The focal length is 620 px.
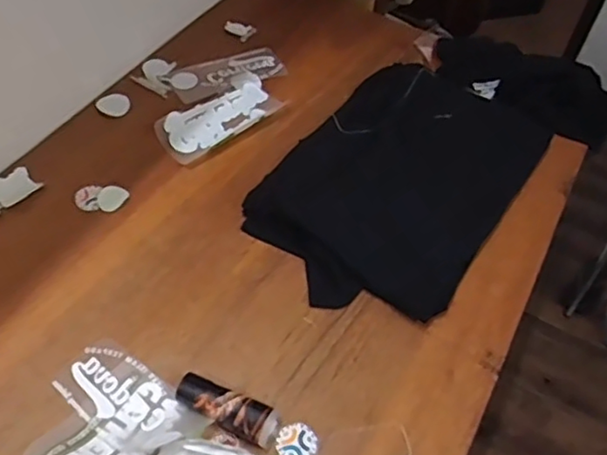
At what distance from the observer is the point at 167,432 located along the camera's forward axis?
2.635ft

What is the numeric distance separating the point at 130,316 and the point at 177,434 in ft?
0.722

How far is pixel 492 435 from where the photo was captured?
1.673 metres

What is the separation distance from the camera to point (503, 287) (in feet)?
3.296

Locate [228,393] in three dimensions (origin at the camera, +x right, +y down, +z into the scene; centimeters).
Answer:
(-10.2, 22.6, 82.3)

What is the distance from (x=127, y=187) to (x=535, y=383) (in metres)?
1.357

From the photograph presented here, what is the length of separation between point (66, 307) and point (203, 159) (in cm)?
36.4

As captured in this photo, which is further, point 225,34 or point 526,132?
point 225,34

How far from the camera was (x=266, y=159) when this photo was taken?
114.6cm

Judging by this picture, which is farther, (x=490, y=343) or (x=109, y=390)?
(x=490, y=343)

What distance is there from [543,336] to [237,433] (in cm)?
140.6

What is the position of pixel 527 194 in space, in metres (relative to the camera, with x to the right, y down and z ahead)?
(0.425, -0.060, 1.167)

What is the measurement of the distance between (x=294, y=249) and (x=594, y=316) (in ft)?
4.350

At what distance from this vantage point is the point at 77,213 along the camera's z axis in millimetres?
1058

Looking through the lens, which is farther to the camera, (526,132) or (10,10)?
(526,132)

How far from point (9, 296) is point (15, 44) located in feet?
1.363

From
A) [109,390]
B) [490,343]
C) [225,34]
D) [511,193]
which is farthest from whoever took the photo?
[225,34]

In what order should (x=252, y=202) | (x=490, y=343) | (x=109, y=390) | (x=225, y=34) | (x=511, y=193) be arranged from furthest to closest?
(x=225, y=34) → (x=511, y=193) → (x=252, y=202) → (x=490, y=343) → (x=109, y=390)

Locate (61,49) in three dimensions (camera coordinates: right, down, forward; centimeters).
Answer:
(-42.7, -31.3, 112.5)

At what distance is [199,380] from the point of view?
83.7cm

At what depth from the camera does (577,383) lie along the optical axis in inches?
72.44

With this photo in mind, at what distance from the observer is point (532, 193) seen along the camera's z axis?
3.856 ft

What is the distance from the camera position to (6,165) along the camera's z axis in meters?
1.081
